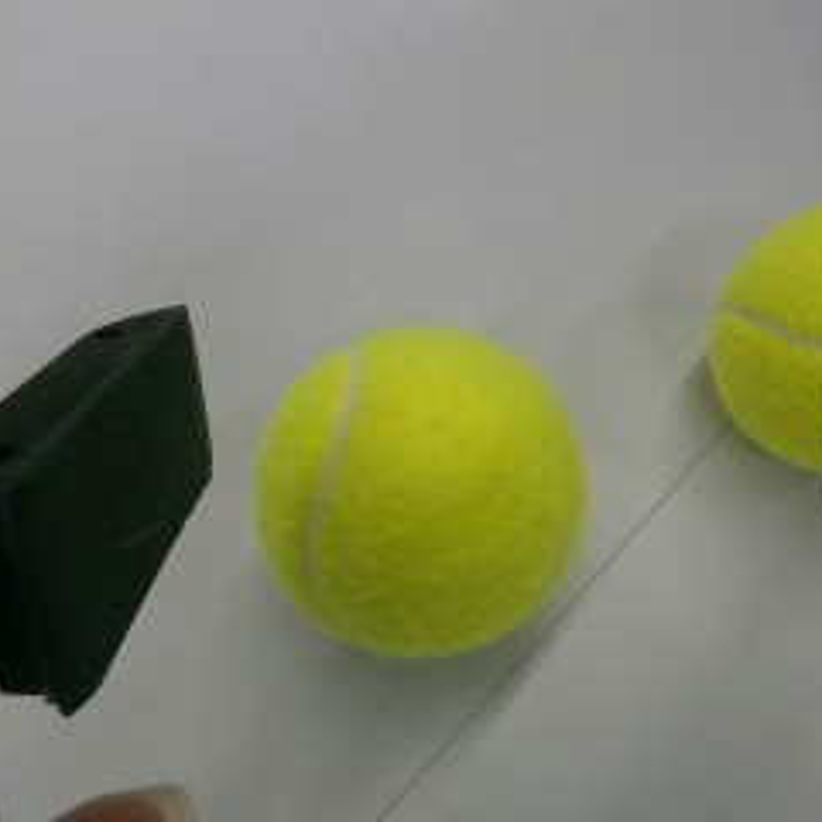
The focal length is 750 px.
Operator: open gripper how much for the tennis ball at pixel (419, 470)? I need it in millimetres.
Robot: 61 millimetres
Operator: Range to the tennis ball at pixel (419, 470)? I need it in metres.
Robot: 0.123 metres
